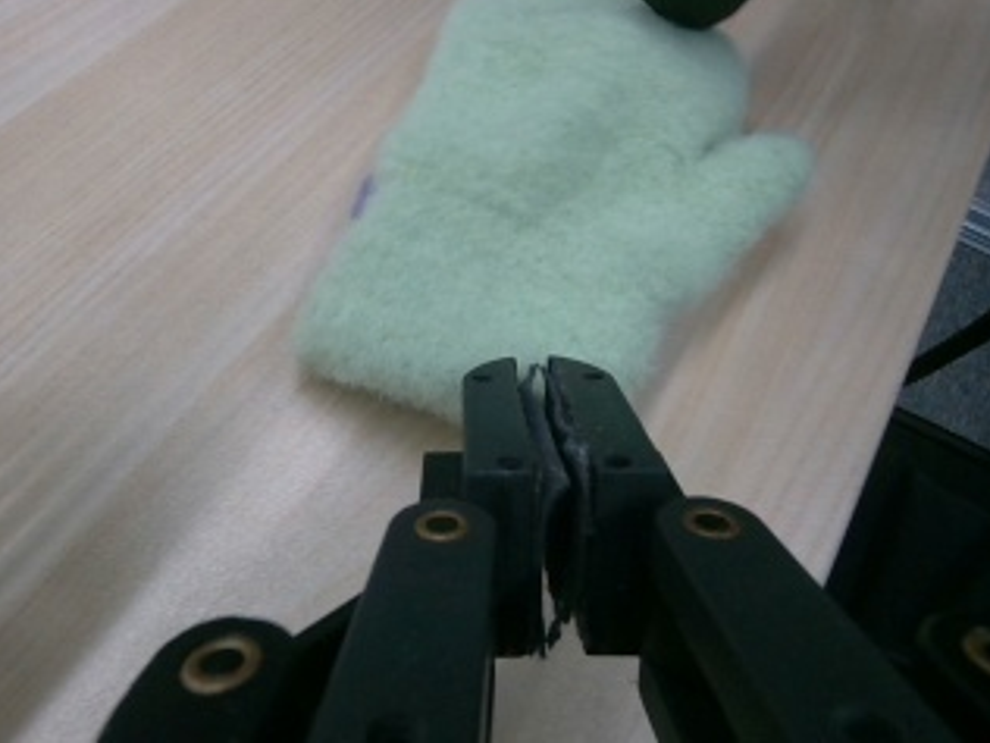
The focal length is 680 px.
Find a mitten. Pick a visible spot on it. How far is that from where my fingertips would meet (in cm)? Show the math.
Where the fingertips would meet: at (537, 412), depth ≈ 11.4 cm
Mitten: at (568, 164), depth ≈ 12.5 cm
Ahead = object depth - fingertip depth = 12.5 - 11.4 = 1.1 cm
Right of the fingertips ≈ 0.7 cm
Down from the fingertips ≈ -4.5 cm
Distance = √(ahead² + right² + down²) = √(1.1² + 0.7² + (-4.5)²) = 4.7 cm
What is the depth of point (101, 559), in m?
0.109
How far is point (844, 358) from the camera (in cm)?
14.0
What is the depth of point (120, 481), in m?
0.115
